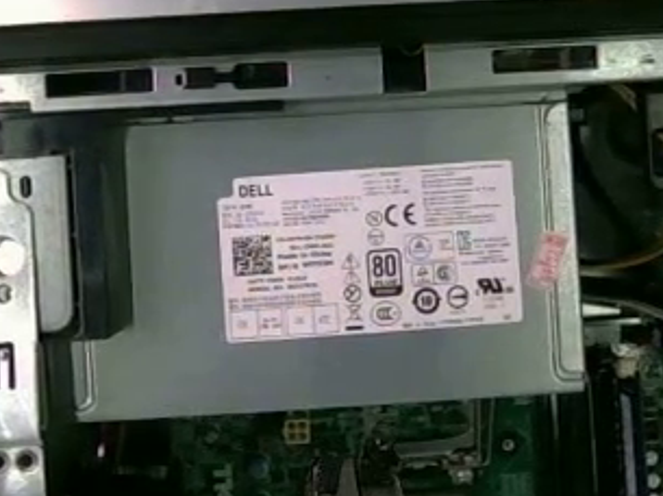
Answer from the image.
Which is the far one, the surface at (x=135, y=366) or the surface at (x=601, y=270)? Answer: The surface at (x=601, y=270).
Which is the far one, the surface at (x=661, y=397) or the surface at (x=209, y=412)? Answer: The surface at (x=661, y=397).
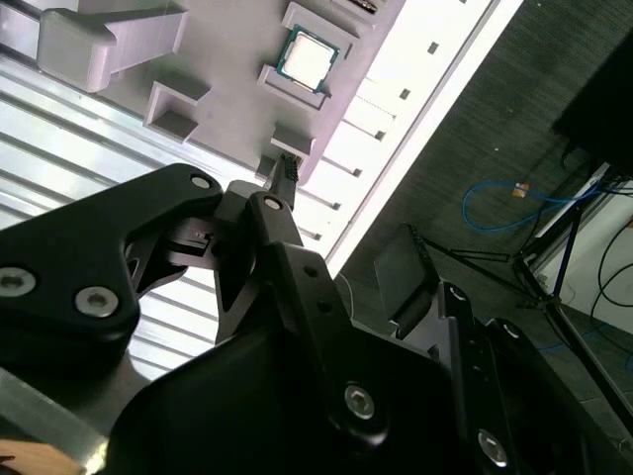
Which is the far one, the surface at (x=181, y=150) or the surface at (x=305, y=295)? Answer: The surface at (x=181, y=150).
Which is the far one, the surface at (x=237, y=413) or the surface at (x=552, y=157)? Answer: The surface at (x=552, y=157).
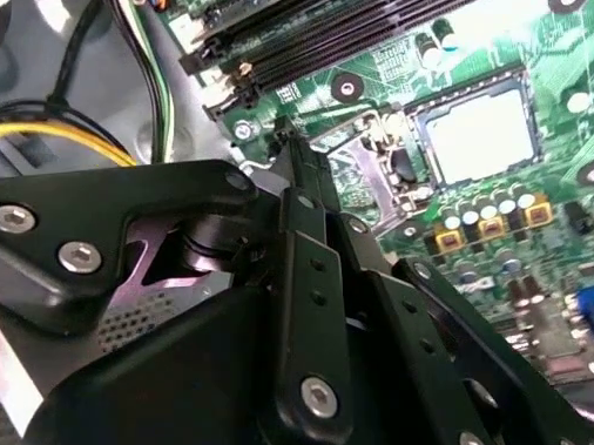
Which is the far one, the surface at (x=525, y=332) or the surface at (x=96, y=153)? Answer: The surface at (x=525, y=332).
Which is the far one, the surface at (x=499, y=295) or the surface at (x=139, y=98)? Answer: The surface at (x=499, y=295).
